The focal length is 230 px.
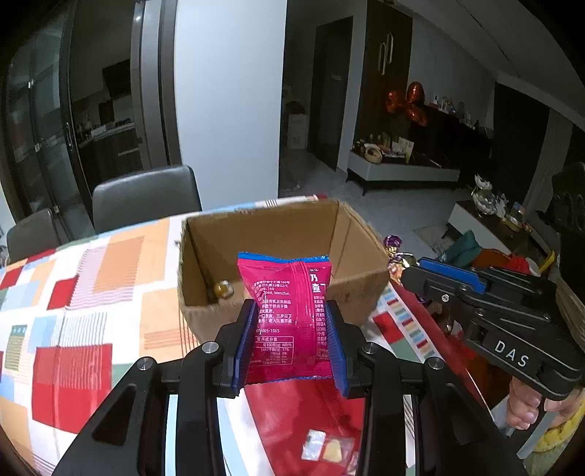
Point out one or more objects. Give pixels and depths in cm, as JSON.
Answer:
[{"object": "pink snack packet", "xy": [289, 312], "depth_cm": 10.6}, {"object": "small gold-wrapped sweet", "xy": [222, 289], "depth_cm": 34.9}, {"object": "open cardboard box", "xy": [278, 234], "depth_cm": 33.7}]

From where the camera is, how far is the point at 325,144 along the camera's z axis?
2.836 m

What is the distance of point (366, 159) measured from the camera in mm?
2016

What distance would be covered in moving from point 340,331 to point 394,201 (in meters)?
2.490

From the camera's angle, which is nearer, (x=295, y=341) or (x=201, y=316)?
(x=295, y=341)

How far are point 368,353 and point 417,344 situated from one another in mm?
319

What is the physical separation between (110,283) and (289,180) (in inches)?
64.41

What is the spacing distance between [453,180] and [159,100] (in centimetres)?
360.9

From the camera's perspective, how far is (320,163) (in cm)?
293.6

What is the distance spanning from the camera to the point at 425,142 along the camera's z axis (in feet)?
7.561

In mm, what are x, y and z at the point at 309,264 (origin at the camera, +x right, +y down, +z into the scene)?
(12, 9, 132)

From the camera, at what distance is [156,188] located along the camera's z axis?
55.2 cm

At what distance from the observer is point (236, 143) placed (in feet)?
3.848

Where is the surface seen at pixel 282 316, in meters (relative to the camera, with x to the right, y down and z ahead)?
(-0.004, 0.032, 0.104)

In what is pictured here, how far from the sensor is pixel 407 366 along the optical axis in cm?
6.9

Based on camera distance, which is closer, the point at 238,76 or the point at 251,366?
the point at 251,366

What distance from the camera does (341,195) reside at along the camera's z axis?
221.9cm

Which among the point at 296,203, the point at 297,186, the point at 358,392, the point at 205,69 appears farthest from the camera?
the point at 297,186
